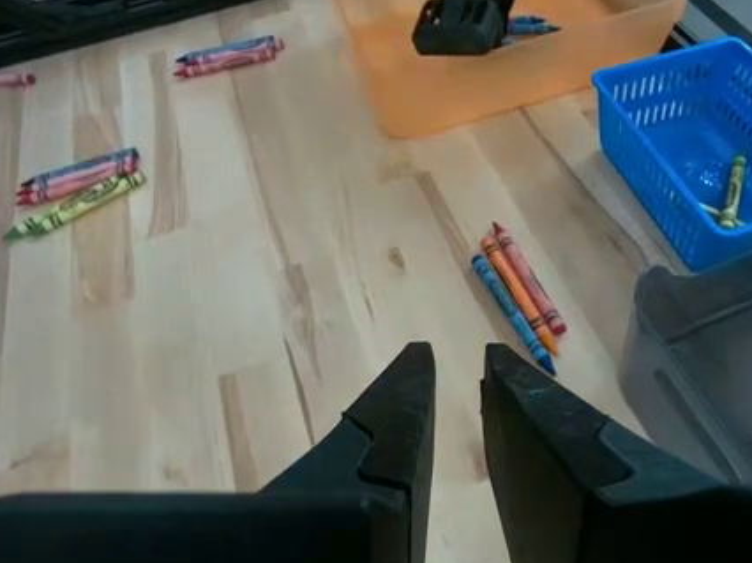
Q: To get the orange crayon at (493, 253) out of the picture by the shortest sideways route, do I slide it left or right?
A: right
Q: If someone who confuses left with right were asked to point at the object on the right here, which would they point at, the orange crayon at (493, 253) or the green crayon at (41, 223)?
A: the green crayon
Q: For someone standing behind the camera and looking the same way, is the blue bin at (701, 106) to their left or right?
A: right
